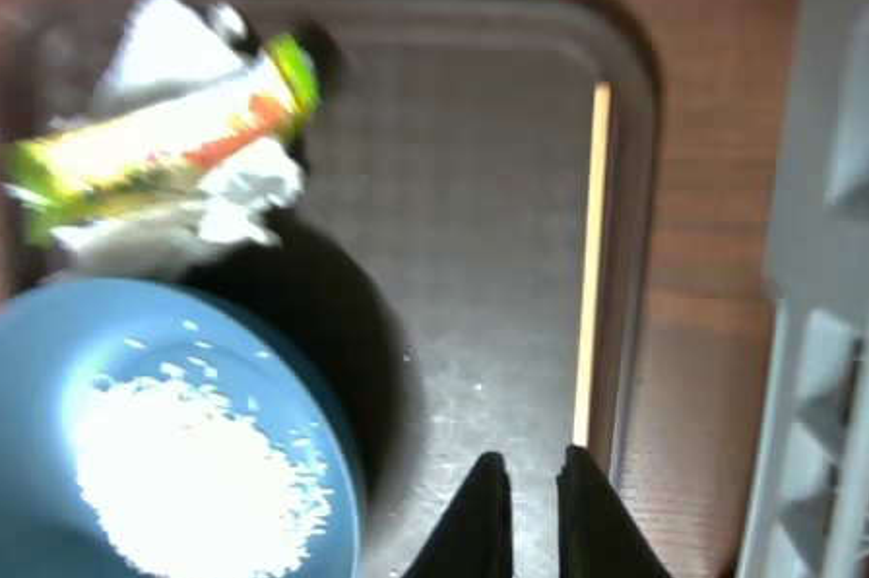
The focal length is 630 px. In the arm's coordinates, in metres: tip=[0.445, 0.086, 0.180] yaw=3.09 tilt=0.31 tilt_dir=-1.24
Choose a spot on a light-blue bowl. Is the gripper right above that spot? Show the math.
Light-blue bowl: pixel (86, 330)
Going straight down, the gripper lands at: (574, 292)
Gap right in the picture: about -0.226 m
Gap up in the picture: about -0.022 m
Picture right, in the arm's axes = (cos(yaw), sin(yaw)) = (cos(3.09), sin(3.09)) = (-0.999, 0.052)
Picture up, in the arm's axes = (-sin(yaw), cos(yaw)) = (-0.052, -0.999)
Move = gap right * picture right + gap up * picture up = -0.226 * (-0.999, 0.052) + (-0.022) * (-0.052, -0.999) = (0.227, 0.010) m
Target = tip + move = (0.445, 0.086) + (0.227, 0.010) = (0.672, 0.096) m
Length of the move = sqrt(0.227^2 + 0.010^2) = 0.227 m
Lined up (within 0.02 m)? 0.227 >= 0.02, so no
